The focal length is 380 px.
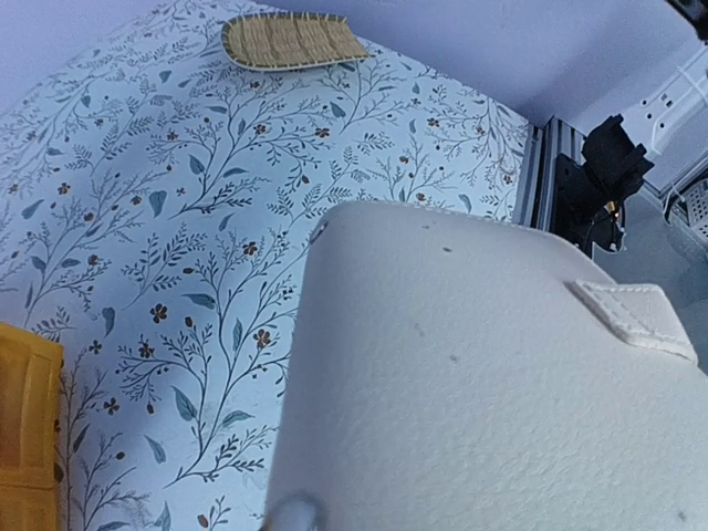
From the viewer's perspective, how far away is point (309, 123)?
17.39 inches

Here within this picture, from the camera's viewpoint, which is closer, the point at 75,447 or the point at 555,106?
the point at 75,447

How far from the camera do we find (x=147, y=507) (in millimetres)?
224

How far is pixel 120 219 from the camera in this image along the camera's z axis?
0.332 metres

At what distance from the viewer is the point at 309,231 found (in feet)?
1.214

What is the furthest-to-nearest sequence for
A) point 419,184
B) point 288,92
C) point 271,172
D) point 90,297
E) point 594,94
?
point 594,94 → point 288,92 → point 419,184 → point 271,172 → point 90,297

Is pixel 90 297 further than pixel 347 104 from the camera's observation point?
No

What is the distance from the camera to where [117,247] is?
319 millimetres

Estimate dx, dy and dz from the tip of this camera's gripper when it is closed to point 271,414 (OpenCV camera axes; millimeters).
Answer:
(-64, 73, 190)

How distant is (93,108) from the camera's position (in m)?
0.392

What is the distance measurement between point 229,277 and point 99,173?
0.207 m

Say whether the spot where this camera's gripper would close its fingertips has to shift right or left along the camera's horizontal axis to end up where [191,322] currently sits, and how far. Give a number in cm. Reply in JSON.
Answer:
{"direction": "left", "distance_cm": 13.7}

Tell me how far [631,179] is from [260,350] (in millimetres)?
447

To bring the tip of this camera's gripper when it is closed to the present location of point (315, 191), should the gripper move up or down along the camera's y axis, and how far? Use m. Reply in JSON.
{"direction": "up", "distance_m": 0.124}

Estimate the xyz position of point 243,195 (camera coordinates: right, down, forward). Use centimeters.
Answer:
(-11.0, -6.7, 37.5)

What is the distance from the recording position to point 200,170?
0.378 meters

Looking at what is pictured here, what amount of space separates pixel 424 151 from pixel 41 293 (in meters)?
0.464

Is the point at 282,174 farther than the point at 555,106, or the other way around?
the point at 555,106

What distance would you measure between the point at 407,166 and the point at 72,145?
417mm

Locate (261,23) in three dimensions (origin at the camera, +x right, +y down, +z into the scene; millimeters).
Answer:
(-139, -371, 501)

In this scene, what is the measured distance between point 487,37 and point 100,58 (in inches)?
24.86

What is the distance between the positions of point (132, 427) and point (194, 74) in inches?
17.46

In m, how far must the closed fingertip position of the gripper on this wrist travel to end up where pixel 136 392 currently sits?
0.254

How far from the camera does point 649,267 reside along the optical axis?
0.466m

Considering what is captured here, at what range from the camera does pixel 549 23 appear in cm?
46.1

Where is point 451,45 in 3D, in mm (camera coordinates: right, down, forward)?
(178, -377, 574)

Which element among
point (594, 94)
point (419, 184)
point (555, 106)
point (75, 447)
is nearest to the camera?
point (75, 447)
